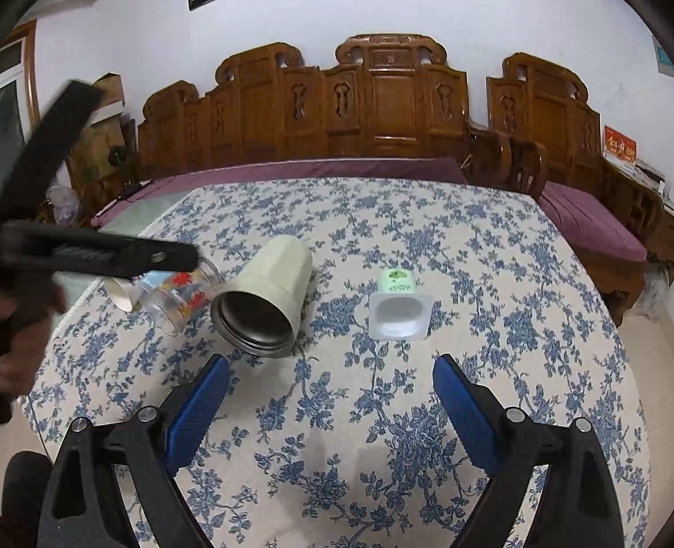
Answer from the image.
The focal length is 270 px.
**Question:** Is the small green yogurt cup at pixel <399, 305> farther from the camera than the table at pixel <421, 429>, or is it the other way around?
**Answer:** the small green yogurt cup

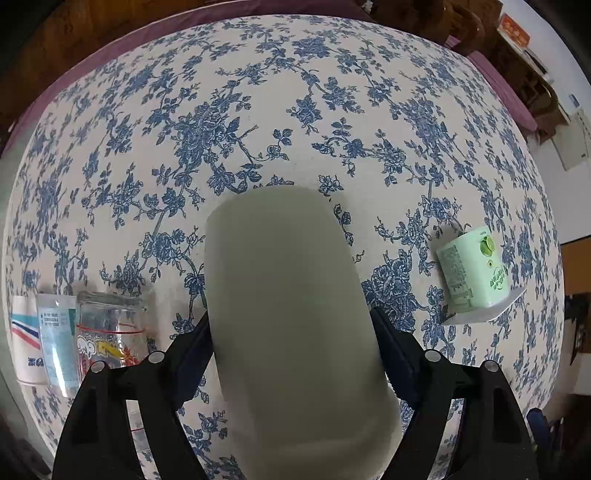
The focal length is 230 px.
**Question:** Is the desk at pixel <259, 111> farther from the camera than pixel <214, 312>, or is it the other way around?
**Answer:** the desk at pixel <259, 111>

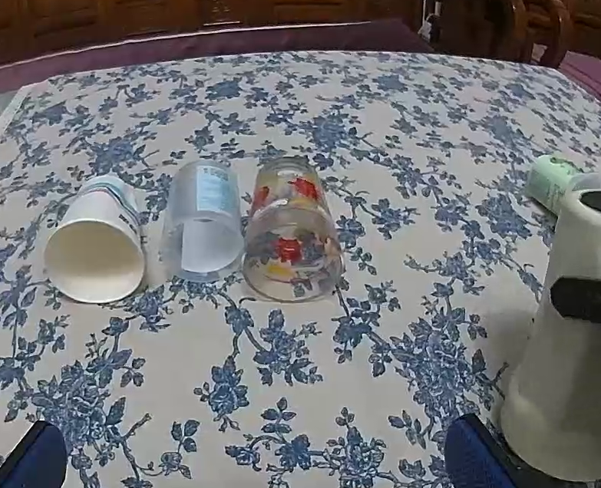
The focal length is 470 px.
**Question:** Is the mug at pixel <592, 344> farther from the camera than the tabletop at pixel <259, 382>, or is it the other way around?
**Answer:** the tabletop

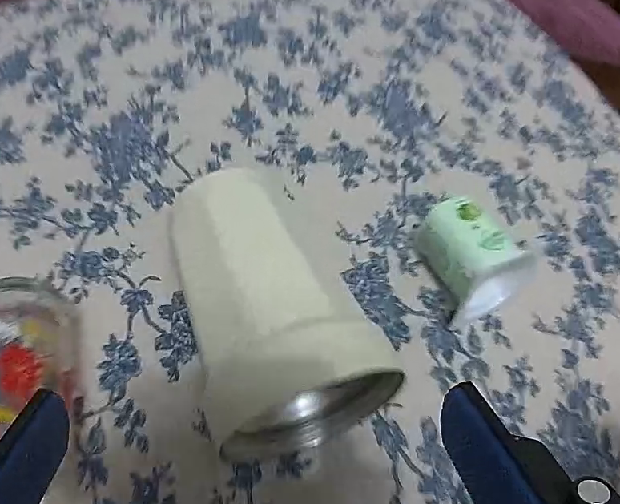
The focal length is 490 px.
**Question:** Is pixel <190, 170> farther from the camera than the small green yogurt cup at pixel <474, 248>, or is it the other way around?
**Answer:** pixel <190, 170>

